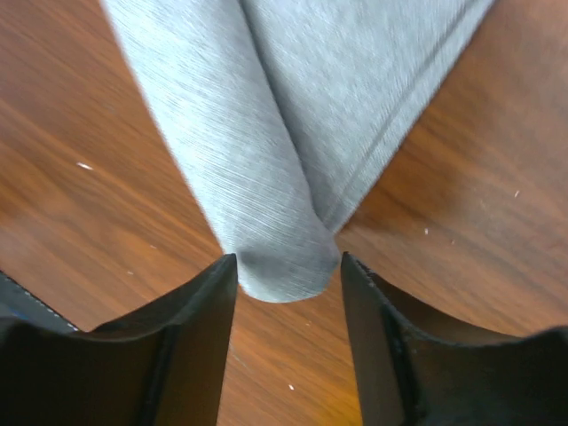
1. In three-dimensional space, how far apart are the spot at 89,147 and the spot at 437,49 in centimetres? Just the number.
19.8
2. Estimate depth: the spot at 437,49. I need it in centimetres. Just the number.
11.5
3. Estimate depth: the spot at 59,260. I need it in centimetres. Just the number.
30.5
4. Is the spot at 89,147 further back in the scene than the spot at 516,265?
Yes
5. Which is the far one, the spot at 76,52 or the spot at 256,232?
spot at 76,52
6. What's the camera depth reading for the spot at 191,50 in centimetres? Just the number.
12.5
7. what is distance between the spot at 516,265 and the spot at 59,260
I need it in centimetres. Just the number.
34.0
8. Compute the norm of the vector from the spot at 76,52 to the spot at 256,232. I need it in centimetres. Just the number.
13.7
